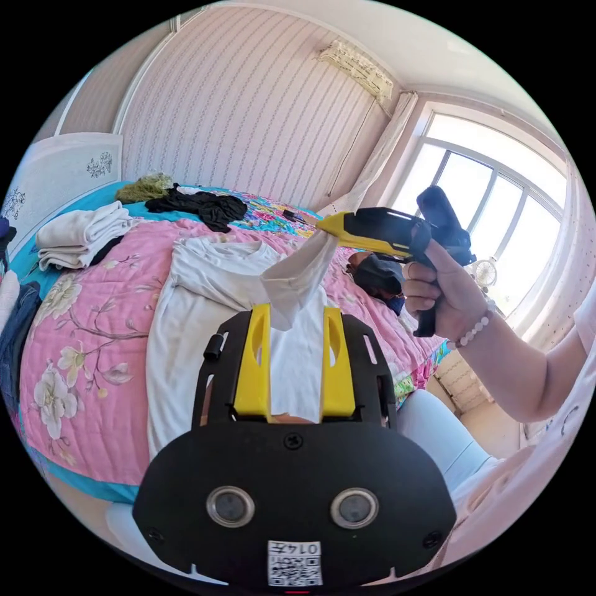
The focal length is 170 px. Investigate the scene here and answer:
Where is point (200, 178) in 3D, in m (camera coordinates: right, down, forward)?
(-1.057, -1.349, 1.408)

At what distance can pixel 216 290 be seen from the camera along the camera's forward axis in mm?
425

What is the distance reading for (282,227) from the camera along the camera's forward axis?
1106 millimetres

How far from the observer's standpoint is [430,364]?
1.973 ft

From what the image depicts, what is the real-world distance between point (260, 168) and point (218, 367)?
223.6 centimetres

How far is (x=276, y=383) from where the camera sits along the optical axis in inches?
12.07

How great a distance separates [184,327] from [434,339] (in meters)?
1.005

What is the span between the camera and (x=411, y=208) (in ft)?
6.091

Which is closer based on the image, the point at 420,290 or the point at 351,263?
the point at 420,290

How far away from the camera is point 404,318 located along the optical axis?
74.6cm

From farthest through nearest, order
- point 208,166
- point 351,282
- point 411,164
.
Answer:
1. point 411,164
2. point 208,166
3. point 351,282

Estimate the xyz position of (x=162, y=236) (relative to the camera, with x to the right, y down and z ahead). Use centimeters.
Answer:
(-50.8, -25.0, 50.2)

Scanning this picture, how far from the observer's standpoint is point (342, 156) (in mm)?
1801

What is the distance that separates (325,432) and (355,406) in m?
0.019

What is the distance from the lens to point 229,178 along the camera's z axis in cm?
155.5

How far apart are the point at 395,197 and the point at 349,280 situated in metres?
2.083

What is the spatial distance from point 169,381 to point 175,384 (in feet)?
0.036

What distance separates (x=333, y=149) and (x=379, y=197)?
2.930ft

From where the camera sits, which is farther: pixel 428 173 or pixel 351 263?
pixel 428 173

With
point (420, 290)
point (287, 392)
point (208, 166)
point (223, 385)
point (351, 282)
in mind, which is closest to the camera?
point (223, 385)

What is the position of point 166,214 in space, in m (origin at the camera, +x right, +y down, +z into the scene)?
(-0.688, -0.466, 0.680)

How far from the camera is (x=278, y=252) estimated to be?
29.30 inches

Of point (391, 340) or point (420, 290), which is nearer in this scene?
point (420, 290)
